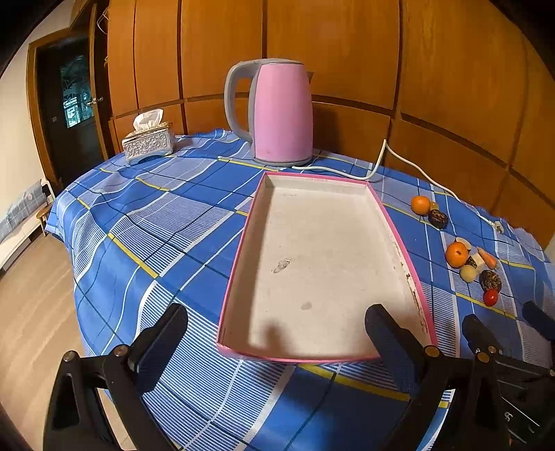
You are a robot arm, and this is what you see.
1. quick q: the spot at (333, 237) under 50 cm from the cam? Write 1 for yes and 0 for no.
1
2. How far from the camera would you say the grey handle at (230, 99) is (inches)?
That's 14.2 in.
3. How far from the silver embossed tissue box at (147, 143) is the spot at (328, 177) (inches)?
I'd say 22.1 in.
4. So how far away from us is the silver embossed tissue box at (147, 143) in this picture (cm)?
It's roughly 53.2 cm from the lens.
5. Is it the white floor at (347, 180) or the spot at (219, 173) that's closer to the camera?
The white floor at (347, 180) sits closer.
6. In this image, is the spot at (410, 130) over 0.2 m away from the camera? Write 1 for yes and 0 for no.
1
